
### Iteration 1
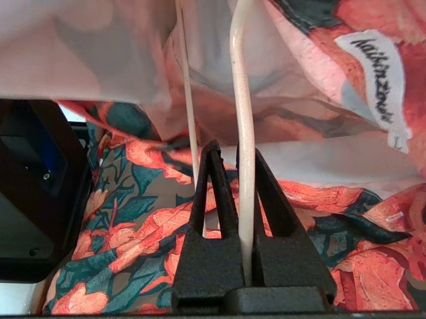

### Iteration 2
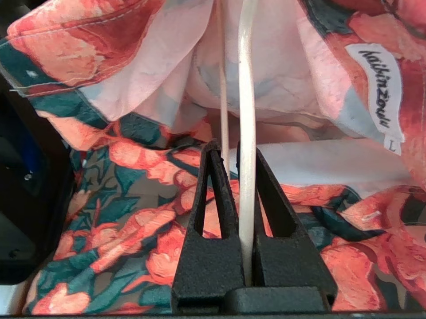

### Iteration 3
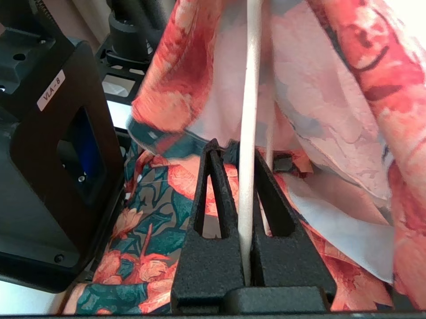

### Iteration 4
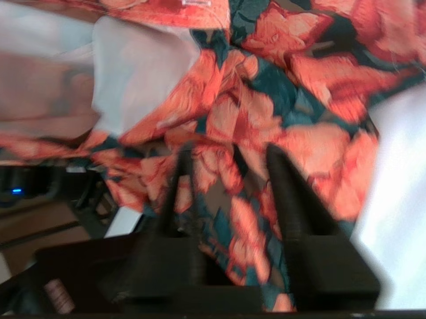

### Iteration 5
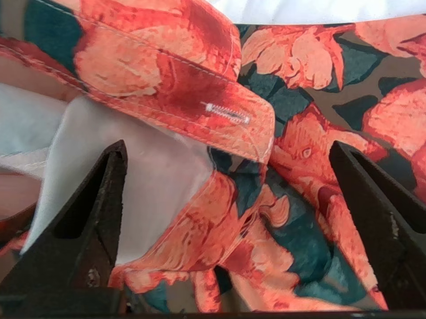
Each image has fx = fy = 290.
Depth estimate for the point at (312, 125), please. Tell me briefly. Somewhere near 196 millimetres.
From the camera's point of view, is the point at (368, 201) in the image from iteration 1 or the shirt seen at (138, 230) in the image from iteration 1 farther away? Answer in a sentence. The farther one is the shirt seen at (138, 230) in the image from iteration 1.
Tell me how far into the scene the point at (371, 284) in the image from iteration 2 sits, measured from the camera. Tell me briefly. Close to 224 millimetres.
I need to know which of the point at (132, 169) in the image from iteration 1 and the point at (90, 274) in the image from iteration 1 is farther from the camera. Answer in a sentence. The point at (132, 169) in the image from iteration 1 is further.
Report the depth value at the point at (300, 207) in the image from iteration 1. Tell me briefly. 269 millimetres.
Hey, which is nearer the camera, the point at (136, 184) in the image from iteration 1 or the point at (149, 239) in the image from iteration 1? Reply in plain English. The point at (149, 239) in the image from iteration 1, I think.
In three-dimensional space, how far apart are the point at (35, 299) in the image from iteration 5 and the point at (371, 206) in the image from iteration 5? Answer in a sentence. It comes to 91 millimetres.
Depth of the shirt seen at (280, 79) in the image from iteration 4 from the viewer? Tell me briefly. Close to 213 millimetres.
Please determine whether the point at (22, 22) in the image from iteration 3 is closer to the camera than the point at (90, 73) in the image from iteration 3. yes
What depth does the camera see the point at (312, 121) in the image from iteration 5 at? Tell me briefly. 197 millimetres, roughly.
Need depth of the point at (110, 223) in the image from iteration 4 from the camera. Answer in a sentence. Its depth is about 606 millimetres.
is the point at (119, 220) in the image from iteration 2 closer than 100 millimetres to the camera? no
